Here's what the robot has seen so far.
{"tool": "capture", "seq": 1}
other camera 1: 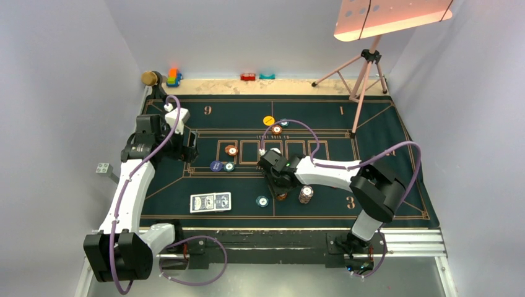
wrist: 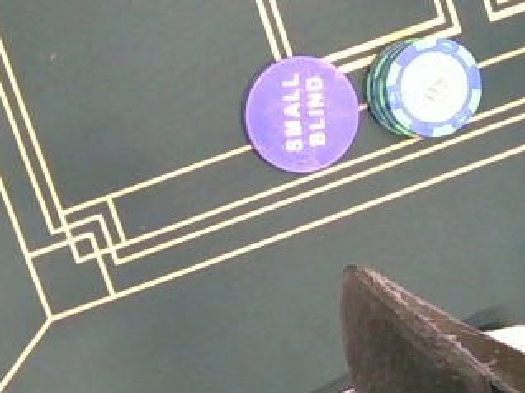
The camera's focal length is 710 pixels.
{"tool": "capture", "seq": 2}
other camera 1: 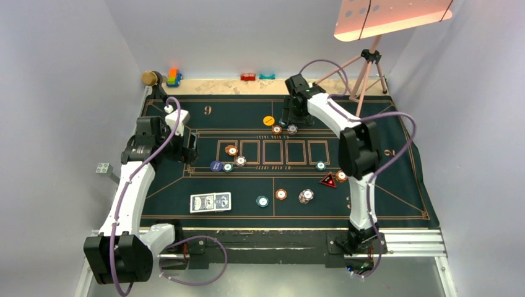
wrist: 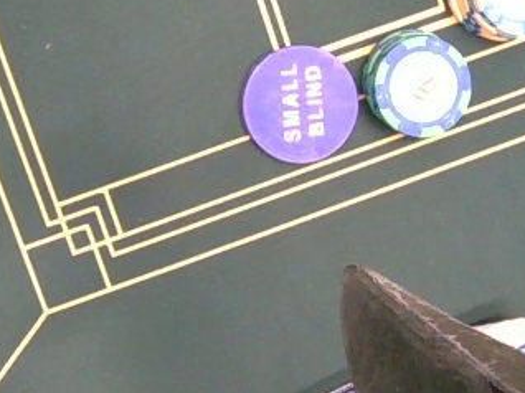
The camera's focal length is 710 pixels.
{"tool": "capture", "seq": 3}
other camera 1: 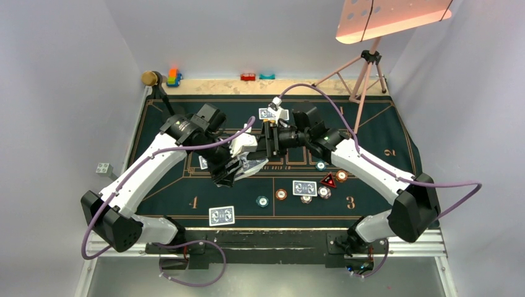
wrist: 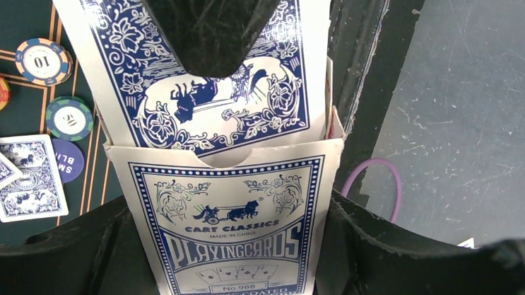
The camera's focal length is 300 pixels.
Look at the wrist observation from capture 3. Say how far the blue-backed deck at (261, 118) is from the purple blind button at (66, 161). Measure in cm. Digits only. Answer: 28.4
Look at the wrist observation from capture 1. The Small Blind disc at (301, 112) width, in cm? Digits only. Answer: 4.7
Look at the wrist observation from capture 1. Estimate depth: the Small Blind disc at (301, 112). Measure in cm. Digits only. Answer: 28.8
